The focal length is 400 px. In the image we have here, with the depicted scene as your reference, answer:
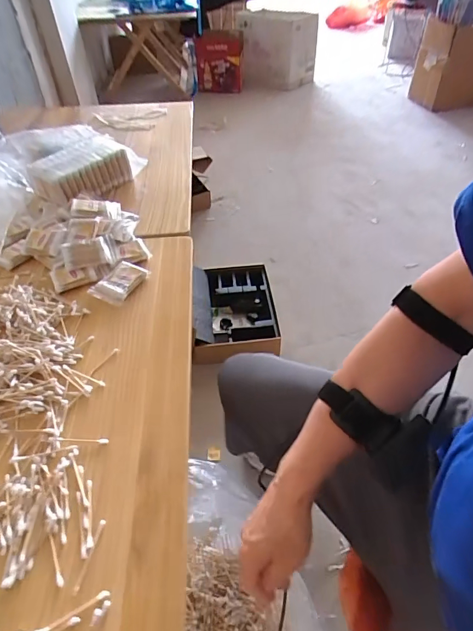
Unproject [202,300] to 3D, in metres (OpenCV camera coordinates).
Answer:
(-0.113, -0.048, 1.338)

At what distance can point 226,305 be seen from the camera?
1.359 metres

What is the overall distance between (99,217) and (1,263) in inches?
8.01

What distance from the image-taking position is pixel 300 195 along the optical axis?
1.895 metres

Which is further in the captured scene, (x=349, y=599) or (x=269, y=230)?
(x=269, y=230)

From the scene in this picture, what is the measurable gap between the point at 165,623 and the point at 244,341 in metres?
0.845

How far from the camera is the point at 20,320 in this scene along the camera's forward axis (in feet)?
2.072

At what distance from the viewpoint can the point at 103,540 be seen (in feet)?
1.413

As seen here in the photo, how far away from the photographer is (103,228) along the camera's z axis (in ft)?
2.602

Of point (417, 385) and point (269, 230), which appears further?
point (269, 230)

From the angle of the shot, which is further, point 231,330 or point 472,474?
point 231,330

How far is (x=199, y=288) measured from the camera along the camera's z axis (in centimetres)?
136.1

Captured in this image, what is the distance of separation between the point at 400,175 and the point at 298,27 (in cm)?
123.1

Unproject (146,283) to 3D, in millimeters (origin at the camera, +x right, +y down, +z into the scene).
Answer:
(-162, -57, 726)

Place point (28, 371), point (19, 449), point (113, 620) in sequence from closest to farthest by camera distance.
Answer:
point (113, 620) → point (19, 449) → point (28, 371)

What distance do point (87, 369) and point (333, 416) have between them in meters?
0.376

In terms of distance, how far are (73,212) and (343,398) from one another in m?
0.692

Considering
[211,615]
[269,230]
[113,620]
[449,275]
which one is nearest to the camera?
[449,275]

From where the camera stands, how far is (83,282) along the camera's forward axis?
72.1 centimetres

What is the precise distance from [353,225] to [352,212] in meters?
0.082

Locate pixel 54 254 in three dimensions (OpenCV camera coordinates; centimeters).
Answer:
(-34.1, -11.3, 75.8)

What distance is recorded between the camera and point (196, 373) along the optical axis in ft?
3.988

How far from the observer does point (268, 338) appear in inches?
47.35
